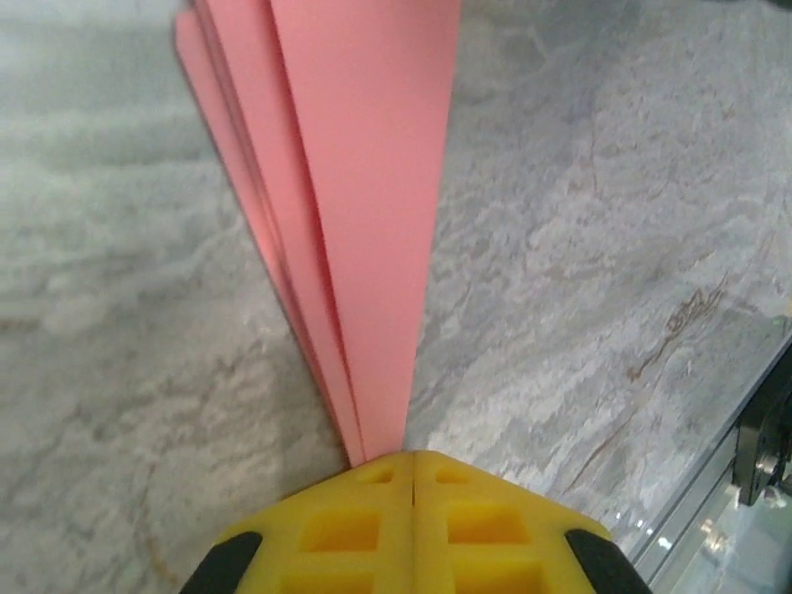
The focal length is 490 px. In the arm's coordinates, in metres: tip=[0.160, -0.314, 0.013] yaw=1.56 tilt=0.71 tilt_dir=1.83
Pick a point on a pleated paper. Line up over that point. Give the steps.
Pleated paper: at (365, 186)
Going straight down, the gripper lands at: (399, 473)
Offset right in the image ≈ -0.008 m
Offset up in the image ≈ 0.055 m
Image right, in the arm's axes = (cos(yaw), sin(yaw)) = (cos(1.56), sin(1.56)) = (0.011, 1.000)
Image up, in the arm's axes = (-sin(yaw), cos(yaw)) = (-1.000, 0.011)
Move = offset right * image right + offset up * image up = -0.008 * (0.011, 1.000) + 0.055 * (-1.000, 0.011) = (-0.055, -0.007) m
New position = tip + move = (0.160, -0.314) + (-0.055, -0.007) = (0.105, -0.321) m
Length of the move = sqrt((-0.055)^2 + (-0.007)^2) = 0.055 m
Lined up before moving (within 0.02 m)? 0.055 >= 0.02, so no
